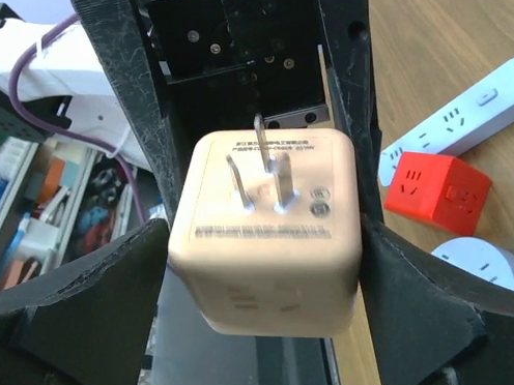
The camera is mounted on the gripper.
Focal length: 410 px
Query: After turning the image 90 degrees counterclockwise, is the strip at (460, 118) below or above the plug at (268, 232)?
Result: above
Query: Of the strip at (460, 118) or the plug at (268, 232), which one would someone be wrong to call the one on the right in this photo?
Result: the plug
